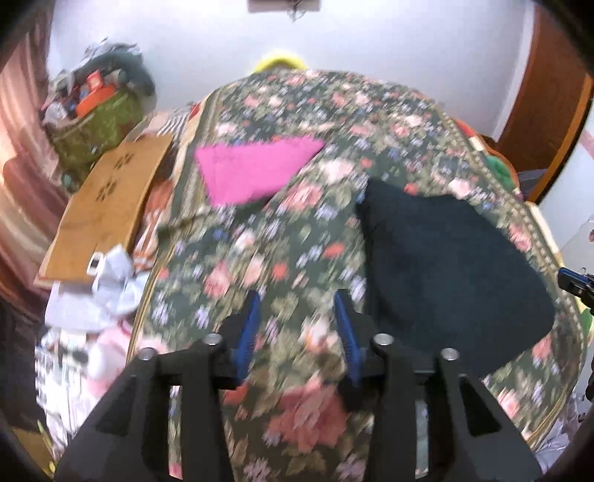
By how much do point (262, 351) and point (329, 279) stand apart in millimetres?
95

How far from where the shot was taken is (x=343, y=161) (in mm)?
354

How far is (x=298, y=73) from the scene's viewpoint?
24.22 inches

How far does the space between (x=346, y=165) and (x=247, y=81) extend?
1.750 ft

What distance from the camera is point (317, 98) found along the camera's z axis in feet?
1.911

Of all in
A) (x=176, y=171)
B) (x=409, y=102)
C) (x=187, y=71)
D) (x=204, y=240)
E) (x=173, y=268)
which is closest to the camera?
(x=173, y=268)

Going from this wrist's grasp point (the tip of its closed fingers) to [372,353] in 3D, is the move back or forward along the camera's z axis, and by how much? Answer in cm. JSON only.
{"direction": "back", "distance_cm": 5.9}

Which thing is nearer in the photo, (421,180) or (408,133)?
(421,180)

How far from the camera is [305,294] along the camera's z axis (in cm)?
21.0

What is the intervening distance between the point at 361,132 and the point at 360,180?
0.143 metres

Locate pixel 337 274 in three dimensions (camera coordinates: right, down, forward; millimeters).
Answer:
(39, 35, 221)

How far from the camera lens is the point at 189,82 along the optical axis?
1.109 meters

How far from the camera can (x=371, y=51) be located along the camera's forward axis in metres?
1.054

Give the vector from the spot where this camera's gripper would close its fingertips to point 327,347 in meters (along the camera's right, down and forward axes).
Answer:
(0.025, 0.054, 0.040)

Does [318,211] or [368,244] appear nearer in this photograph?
[368,244]

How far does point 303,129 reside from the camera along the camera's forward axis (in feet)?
1.824

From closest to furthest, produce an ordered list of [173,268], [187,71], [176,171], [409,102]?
[173,268], [176,171], [409,102], [187,71]

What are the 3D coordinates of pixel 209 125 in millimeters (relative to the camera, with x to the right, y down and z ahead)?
(-230, -298, 514)

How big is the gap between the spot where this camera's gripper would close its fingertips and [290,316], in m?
0.083

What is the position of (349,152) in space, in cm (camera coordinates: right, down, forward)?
(8.9, -14.7, 36.4)

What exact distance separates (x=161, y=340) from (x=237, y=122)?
0.518 meters

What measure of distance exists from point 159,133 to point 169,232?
0.560 m

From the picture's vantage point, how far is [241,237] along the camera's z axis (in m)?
0.327

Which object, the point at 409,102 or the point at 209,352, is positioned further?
the point at 409,102

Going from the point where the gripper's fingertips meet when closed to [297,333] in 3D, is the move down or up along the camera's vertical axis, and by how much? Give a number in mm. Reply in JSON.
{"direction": "down", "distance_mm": 49}

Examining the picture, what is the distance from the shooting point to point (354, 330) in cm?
8.5

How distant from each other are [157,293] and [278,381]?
0.212 m
